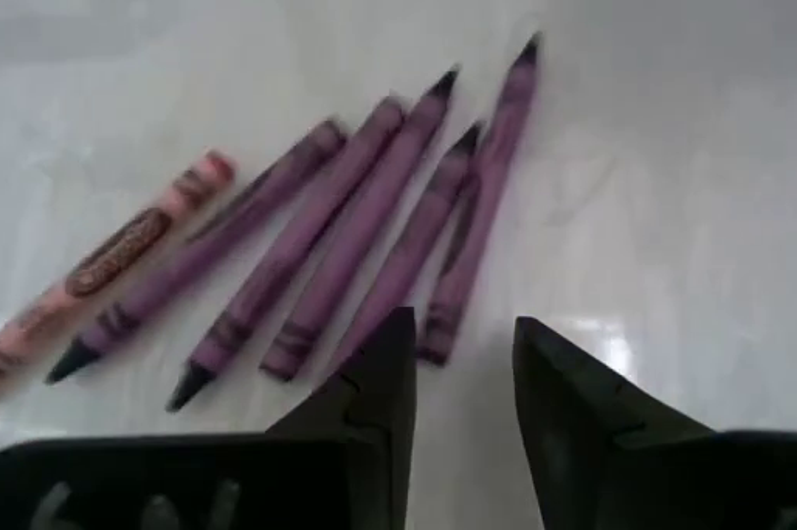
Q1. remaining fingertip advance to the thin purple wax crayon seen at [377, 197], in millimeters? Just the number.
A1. 38

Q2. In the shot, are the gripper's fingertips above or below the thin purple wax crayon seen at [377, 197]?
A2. below

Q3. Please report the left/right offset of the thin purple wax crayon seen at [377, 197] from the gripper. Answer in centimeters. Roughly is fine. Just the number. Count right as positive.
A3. -2

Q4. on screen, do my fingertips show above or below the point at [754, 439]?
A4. above

